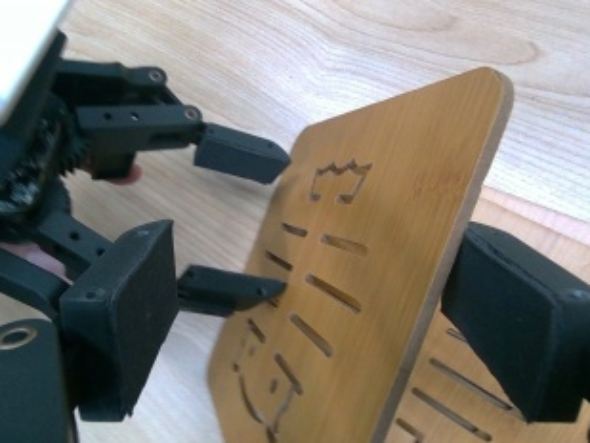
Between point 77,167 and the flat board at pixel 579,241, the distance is 20.3 cm.
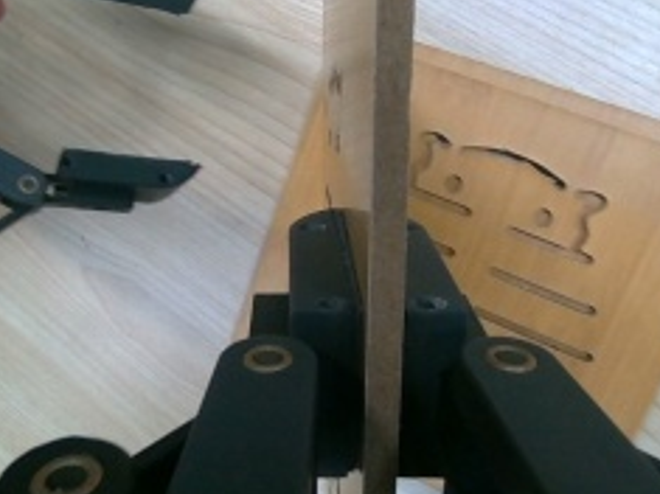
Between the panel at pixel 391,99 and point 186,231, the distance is 19.2 cm.
